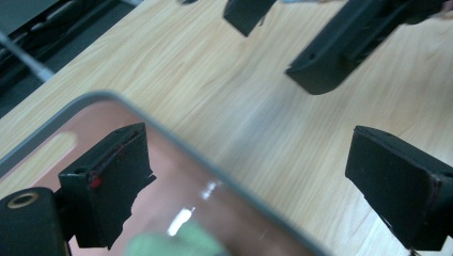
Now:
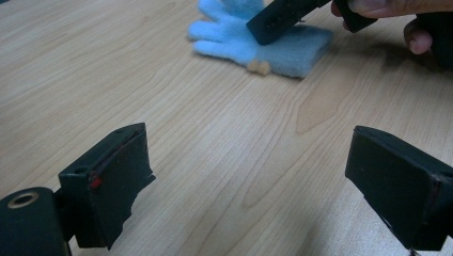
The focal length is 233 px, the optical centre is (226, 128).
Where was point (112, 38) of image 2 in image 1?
[225, 66]
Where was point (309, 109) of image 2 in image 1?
[396, 120]
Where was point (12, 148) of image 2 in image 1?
[206, 160]
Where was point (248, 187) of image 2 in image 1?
hidden
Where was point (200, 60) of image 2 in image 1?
hidden
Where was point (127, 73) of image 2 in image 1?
[254, 97]
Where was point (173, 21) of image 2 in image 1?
[267, 47]
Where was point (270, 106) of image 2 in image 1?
[369, 119]
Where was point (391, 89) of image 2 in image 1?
[451, 101]
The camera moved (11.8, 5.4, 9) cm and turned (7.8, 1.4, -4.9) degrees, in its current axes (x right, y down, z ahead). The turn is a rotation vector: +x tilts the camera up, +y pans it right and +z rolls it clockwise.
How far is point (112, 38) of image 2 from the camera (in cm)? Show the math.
In image 1: (225, 66)
Lens distortion: small
With the camera's turn undone = (225, 66) rotated by (-7.8, -1.4, 4.9) degrees = (223, 99)
Parallax in x = 223 - 112 = 111 px
Pixels from centre = 223 - 226 = -3 px
Depth = (focal length * move right - pixels from centre * move ahead) / parallax = (233 * 11.8 - (-3) * 9) / 111 = (2749.4 - (-27)) / 111 = 2776.4 / 111 = 25.0 cm
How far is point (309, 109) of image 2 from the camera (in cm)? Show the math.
In image 1: (396, 120)
Lens distortion: small
With the camera's turn undone = (396, 120) rotated by (-7.8, -1.4, 4.9) degrees = (388, 166)
Parallax in x = 388 - 309 = 79 px
Pixels from centre = 388 - 226 = 162 px
Depth = (focal length * move right - pixels from centre * move ahead) / parallax = (233 * 11.8 - 162 * 9) / 79 = (2749.4 - 1458) / 79 = 1291.4 / 79 = 16.3 cm
